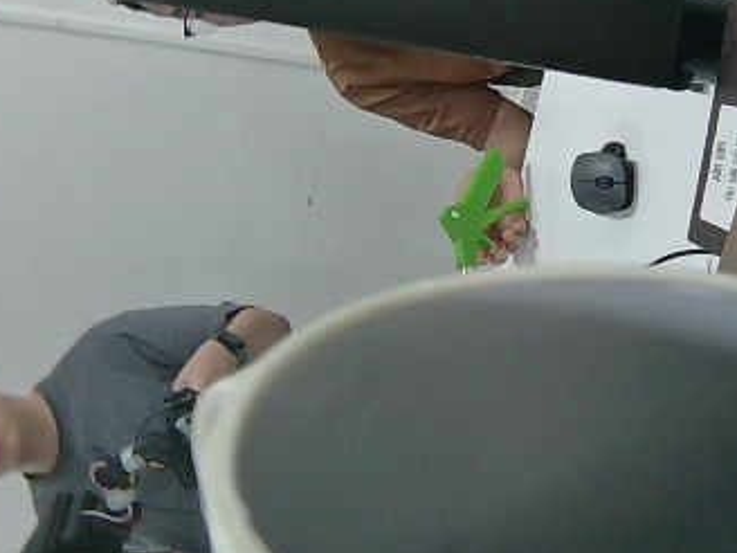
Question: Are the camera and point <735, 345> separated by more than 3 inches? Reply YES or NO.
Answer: YES

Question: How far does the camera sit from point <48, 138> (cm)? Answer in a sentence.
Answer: Relative to the camera, point <48, 138> sits at a depth of 247.8 centimeters.

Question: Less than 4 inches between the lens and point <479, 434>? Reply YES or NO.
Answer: NO

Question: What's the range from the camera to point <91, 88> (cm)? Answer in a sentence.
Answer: The z-distance from the camera to point <91, 88> is 244.2 centimeters.

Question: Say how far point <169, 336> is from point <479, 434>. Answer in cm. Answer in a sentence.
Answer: The vector from point <169, 336> to point <479, 434> has a length of 177.5 centimeters.

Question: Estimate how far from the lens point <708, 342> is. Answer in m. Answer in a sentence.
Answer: The distance from the camera to point <708, 342> is 0.141 meters.

